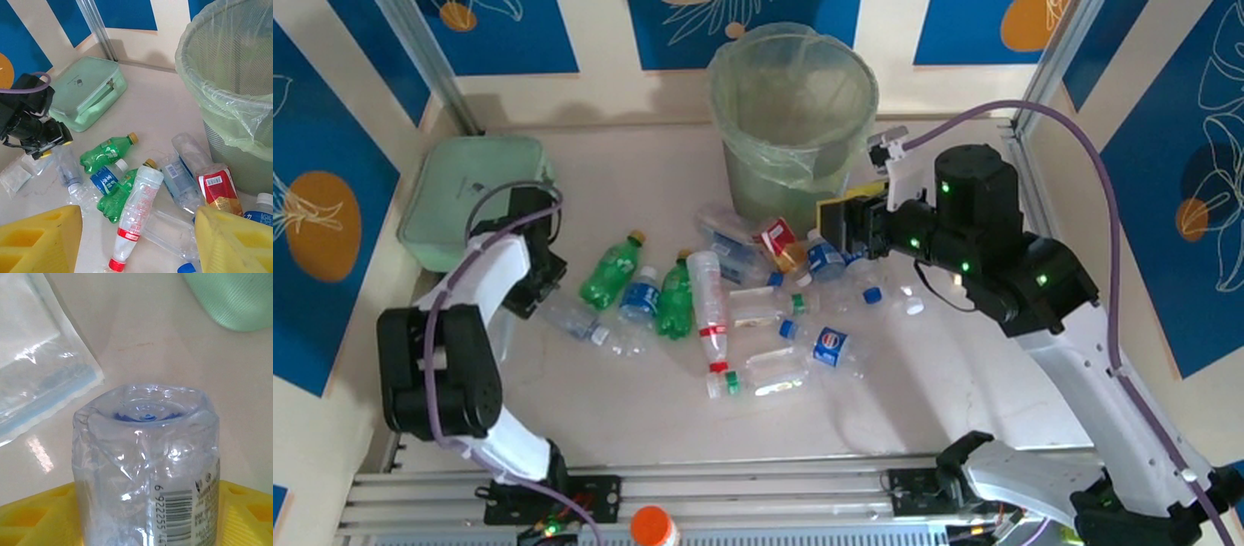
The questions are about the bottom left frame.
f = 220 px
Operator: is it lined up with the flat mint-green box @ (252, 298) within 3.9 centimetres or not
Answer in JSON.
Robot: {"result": false}
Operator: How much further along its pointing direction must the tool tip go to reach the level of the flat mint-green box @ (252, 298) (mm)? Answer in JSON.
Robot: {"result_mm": 52}
